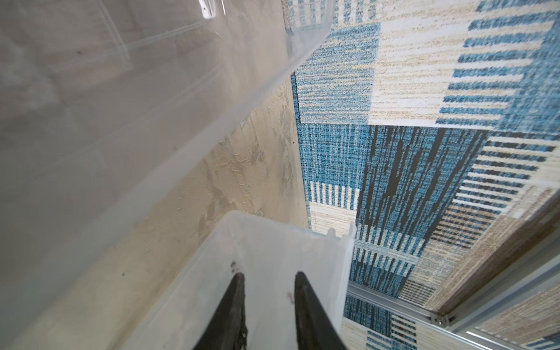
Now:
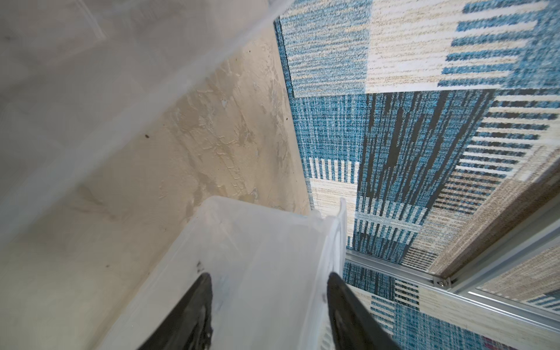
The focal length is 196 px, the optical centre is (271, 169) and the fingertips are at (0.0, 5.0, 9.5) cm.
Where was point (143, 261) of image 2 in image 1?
[155, 273]
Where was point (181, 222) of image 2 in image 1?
[193, 235]
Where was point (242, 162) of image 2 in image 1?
[252, 180]
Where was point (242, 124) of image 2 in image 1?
[255, 144]
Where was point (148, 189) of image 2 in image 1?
[168, 199]
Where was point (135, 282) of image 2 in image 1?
[148, 293]
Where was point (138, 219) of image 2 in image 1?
[157, 229]
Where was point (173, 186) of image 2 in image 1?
[190, 199]
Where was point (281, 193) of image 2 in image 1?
[284, 215]
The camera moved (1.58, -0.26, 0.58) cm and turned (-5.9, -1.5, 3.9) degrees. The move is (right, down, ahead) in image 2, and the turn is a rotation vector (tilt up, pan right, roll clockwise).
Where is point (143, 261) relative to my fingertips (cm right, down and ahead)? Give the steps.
In image 1: (155, 273)
Lens distortion: small
Without the rotation = (155, 273) rotated by (5.9, 1.5, -3.9) degrees = (173, 254)
Parallax in x = 173 - 143 = 30 px
Pixels from centre = 173 - 271 = -98 px
Depth = (focal length * move right - pixels from centre * move ahead) / parallax = (196 * 1.58 - (-98) * 0.58) / 30 = (309.68 - (-56.84)) / 30 = 366.52 / 30 = 12.2 cm
Right of the camera ~ -7.9 cm
Down from the camera ~ 5.4 cm
Offset = (right, down, depth) - fingertips = (-7.9, 5.4, 12.2) - (0.0, 5.0, 9.5) = (-7.9, 0.4, 2.7) cm
Between the fingers? no
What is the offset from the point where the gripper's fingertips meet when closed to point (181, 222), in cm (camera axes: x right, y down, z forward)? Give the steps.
In image 1: (193, 235)
Lens distortion: small
Without the rotation = (193, 235) rotated by (5.9, 1.5, -3.9) degrees = (205, 217)
Parallax in x = 205 - 181 = 24 px
Pixels from centre = 205 - 271 = -66 px
Depth = (focal length * move right - pixels from centre * move ahead) / parallax = (196 * 1.58 - (-66) * 0.58) / 24 = (309.68 - (-38.28)) / 24 = 347.96 / 24 = 14.5 cm
Right of the camera ~ -6.7 cm
Down from the camera ~ 3.7 cm
Offset = (right, down, depth) - fingertips = (-6.7, 3.7, 14.5) - (0.0, 5.0, 9.5) = (-6.7, -1.3, 5.0) cm
Between the fingers? no
